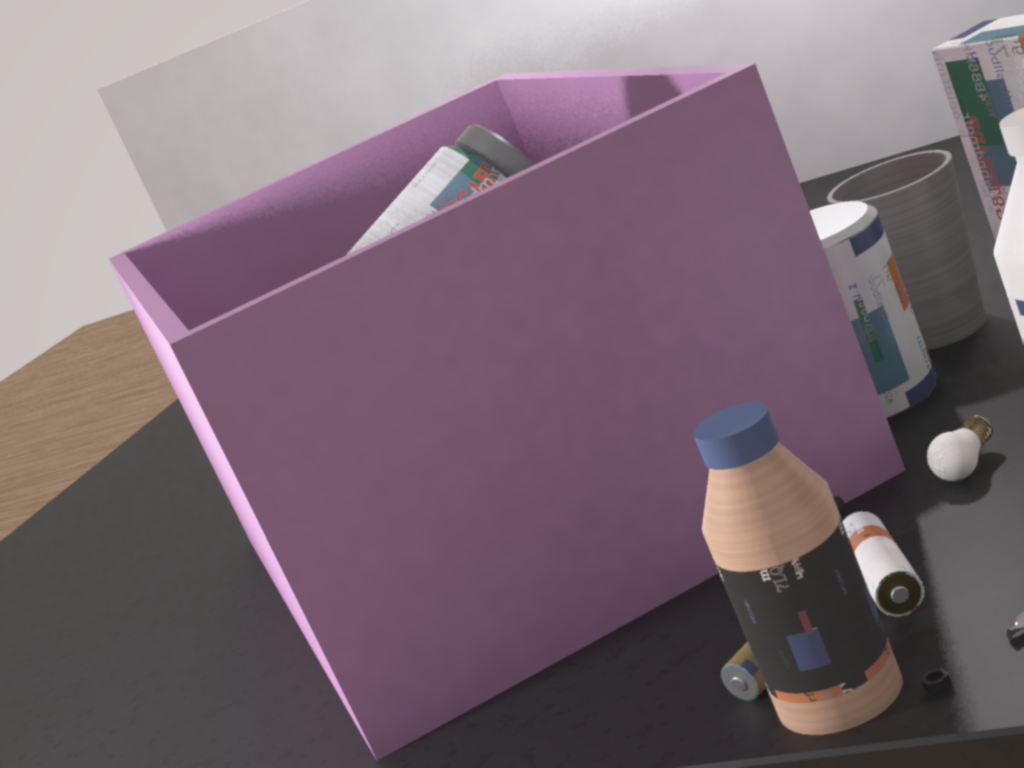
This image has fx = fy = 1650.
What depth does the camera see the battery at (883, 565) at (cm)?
70.4
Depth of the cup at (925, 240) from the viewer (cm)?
94.0
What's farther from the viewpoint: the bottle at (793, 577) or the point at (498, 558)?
point at (498, 558)
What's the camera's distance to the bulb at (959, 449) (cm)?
78.6
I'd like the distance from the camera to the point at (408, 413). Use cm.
75.0
